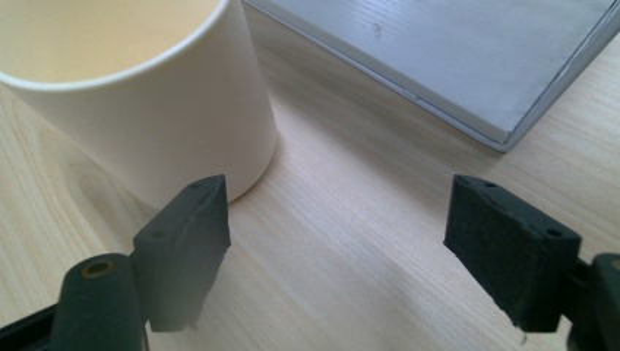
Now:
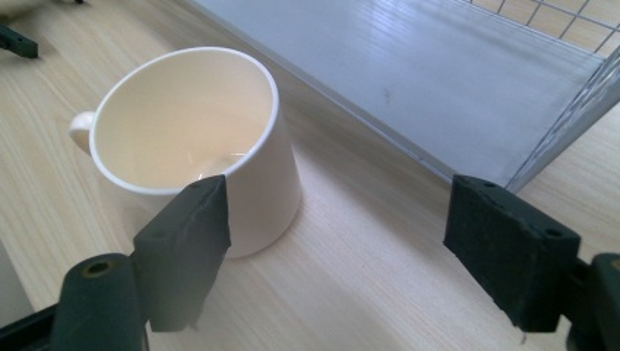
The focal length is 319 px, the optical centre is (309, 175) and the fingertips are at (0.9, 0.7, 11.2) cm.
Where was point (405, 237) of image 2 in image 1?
[402, 185]
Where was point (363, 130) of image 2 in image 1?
[350, 72]
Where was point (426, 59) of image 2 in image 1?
out of view
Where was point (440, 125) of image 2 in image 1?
[441, 58]
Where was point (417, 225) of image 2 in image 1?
[415, 172]
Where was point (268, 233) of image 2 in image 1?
[235, 184]
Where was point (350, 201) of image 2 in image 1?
[335, 147]
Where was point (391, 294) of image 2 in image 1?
[386, 250]
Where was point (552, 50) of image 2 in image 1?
out of view
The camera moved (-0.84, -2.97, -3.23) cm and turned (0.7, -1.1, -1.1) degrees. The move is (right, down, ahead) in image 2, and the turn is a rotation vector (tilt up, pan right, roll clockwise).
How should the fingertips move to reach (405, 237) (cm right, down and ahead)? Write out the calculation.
Match in image 1: (402, 185)
Lens distortion: small
With the camera's turn undone = (402, 185) rotated by (-0.7, 1.1, 1.1) degrees = (408, 191)
Disparity in y = 191 − 237 = -46 px
Pixels from centre = 191 − 175 = 16 px
Depth = (focal length × move down − pixels from centre × move ahead) ÷ disparity = (319 × (-2.97) − 16 × (-3.23)) ÷ (-46) = (-947.43 − (-51.68)) ÷ (-46) = -895.75 ÷ (-46) = 19.5 cm
Right of the camera = (x − centre x) × depth ÷ focal length = (405 − 309) × 19.5 ÷ 319 = 5.9 cm
Down from the camera = (y − centre y) × depth ÷ focal length = (237 − 175) × 19.5 ÷ 319 = 3.8 cm
Offset = (right, down, depth) − fingertips = (5.9, 3.8, 19.5) − (0.9, 0.7, 11.2) = (5.0, 3.1, 8.3) cm
Would closing now pinch that exact spot? no
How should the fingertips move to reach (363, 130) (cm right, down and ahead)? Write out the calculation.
Match in image 1: (350, 72)
Lens distortion: small
With the camera's turn undone = (350, 72) rotated by (-0.7, 1.1, 1.1) degrees = (358, 77)
Disparity in y = 77 − 130 = -53 px
Pixels from centre = 77 − 175 = -98 px
Depth = (focal length × move down − pixels from centre × move ahead) ÷ disparity = (319 × (-2.97) − (-98) × (-3.23)) ÷ (-53) = (-947.43 − 316.54) ÷ (-53) = -1263.97 ÷ (-53) = 23.8 cm
Right of the camera = (x − centre x) × depth ÷ focal length = (363 − 309) × 23.8 ÷ 319 = 4.0 cm
Down from the camera = (y − centre y) × depth ÷ focal length = (130 − 175) × 23.8 ÷ 319 = -3.4 cm
Offset = (right, down, depth) − fingertips = (4.0, -3.4, 23.8) − (0.9, 0.7, 11.2) = (3.1, -4.1, 12.6) cm
Would closing now pinch that exact spot? no
